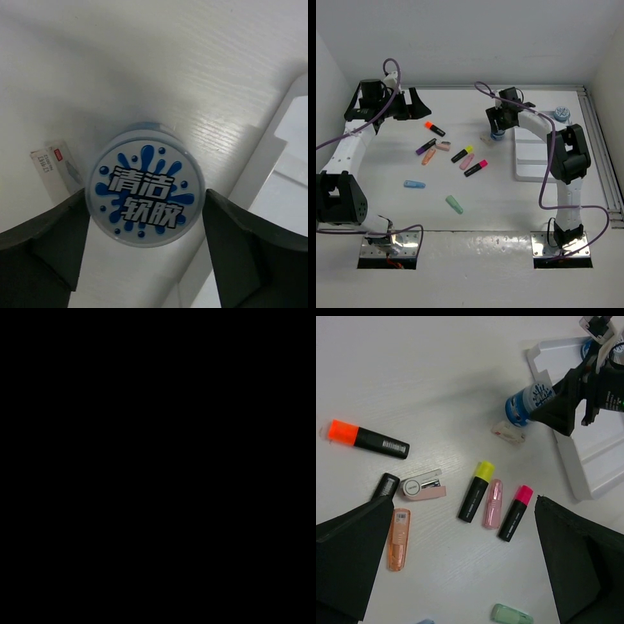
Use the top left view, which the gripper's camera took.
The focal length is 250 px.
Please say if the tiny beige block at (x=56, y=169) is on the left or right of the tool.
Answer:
Left.
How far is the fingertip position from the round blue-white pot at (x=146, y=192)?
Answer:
1.8cm.
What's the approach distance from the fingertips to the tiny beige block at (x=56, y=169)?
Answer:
2.6cm.
